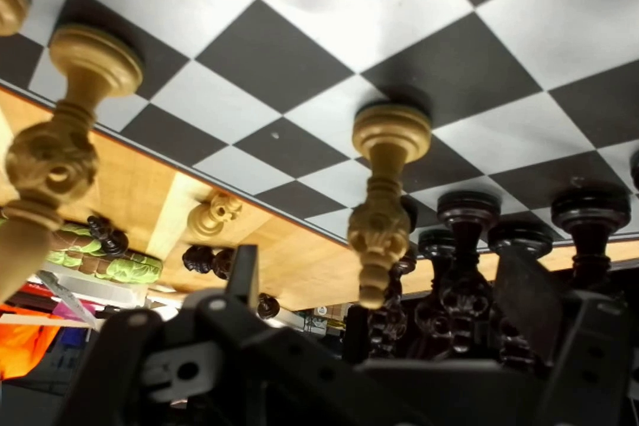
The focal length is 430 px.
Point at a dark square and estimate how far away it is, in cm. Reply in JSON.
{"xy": [262, 54], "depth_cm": 13.8}
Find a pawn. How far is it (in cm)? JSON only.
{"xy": [112, 238], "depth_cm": 45.6}
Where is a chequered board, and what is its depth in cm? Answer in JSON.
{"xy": [538, 77], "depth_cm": 12.6}
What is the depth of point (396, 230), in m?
0.136
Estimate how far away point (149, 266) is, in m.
0.560
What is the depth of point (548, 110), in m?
0.138
